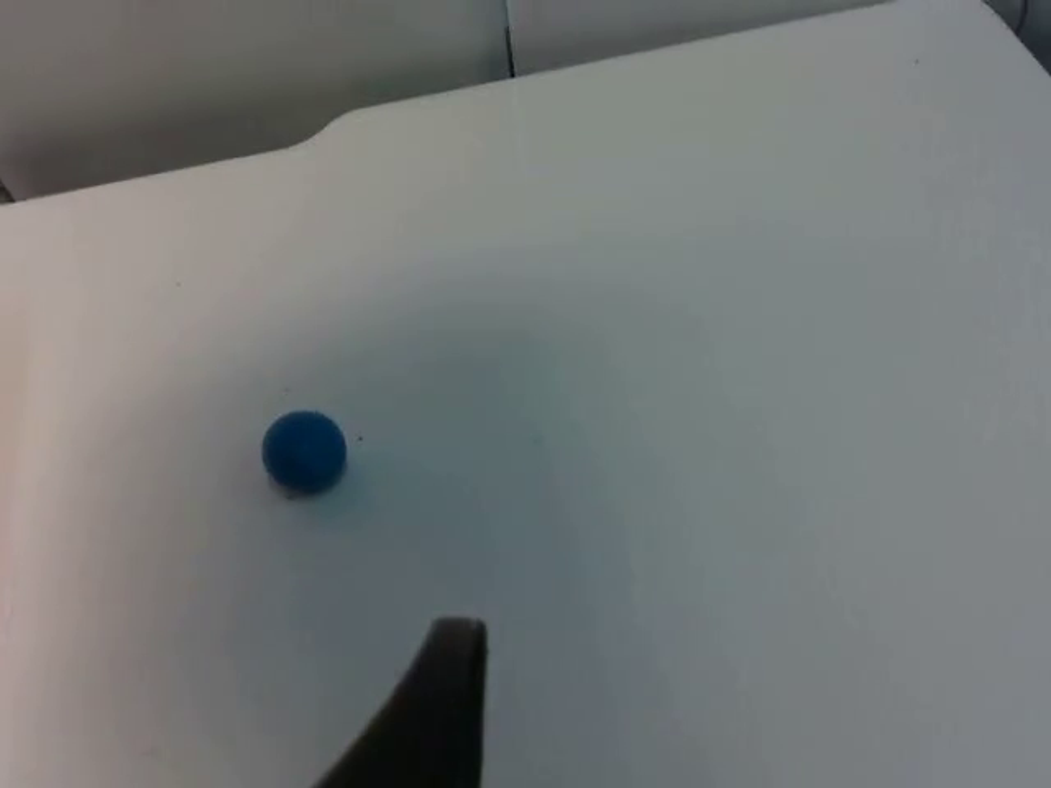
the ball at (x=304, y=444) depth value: 509 mm
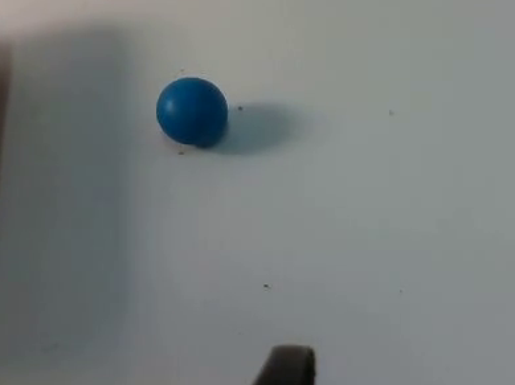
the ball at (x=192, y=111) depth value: 480 mm
